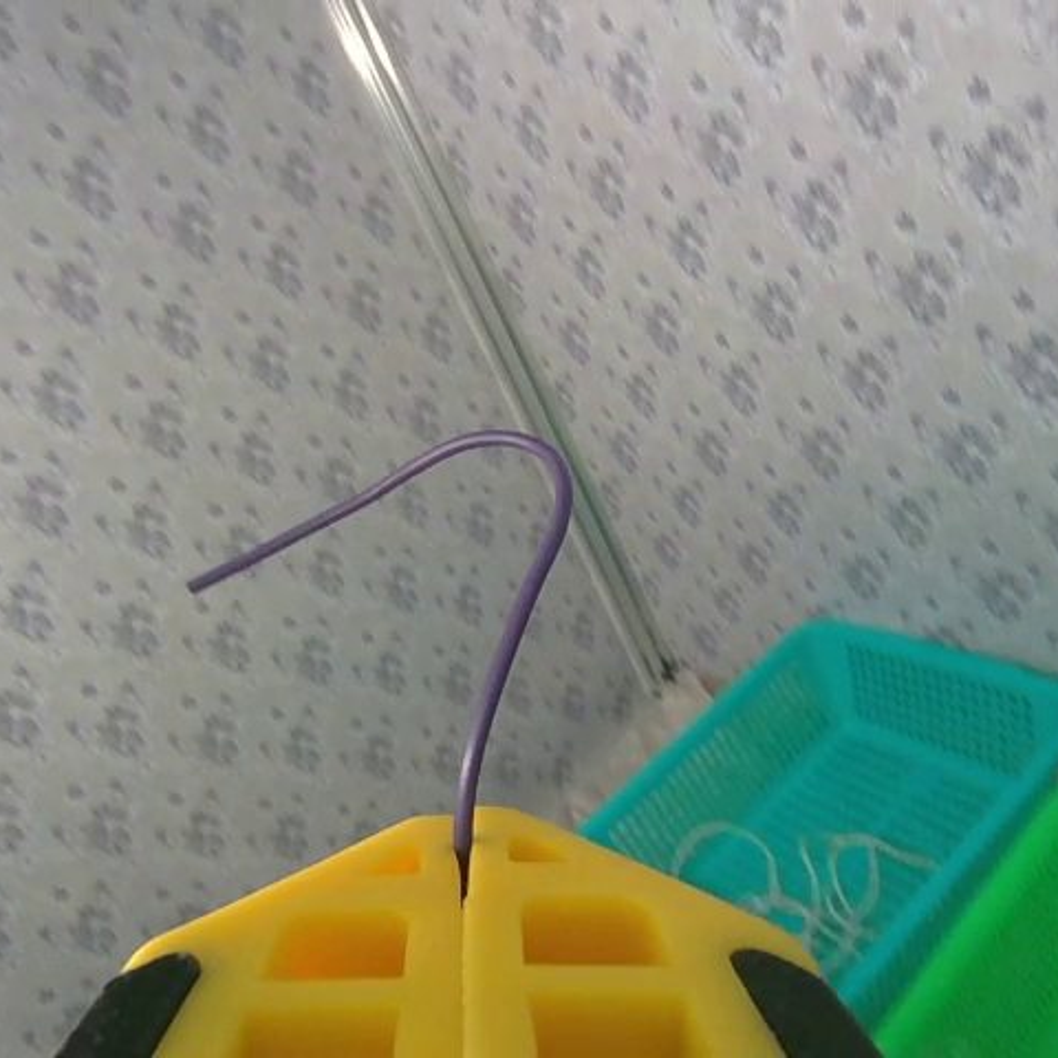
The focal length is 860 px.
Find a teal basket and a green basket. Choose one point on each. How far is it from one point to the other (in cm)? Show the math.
Teal basket: at (843, 794), depth ~ 77.0 cm
Green basket: at (1045, 970), depth ~ 55.3 cm
Offset across the image ~ 5.9 cm
Depth offset = 77.0 - 55.3 = 21.7 cm
Straight-line distance = sqrt(offset across the image**2 + depth offset**2) = sqrt(5.9**2 + 21.7**2) = 22.5 cm
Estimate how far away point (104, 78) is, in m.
0.69
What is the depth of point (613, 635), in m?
1.06
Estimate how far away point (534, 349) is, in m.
0.91
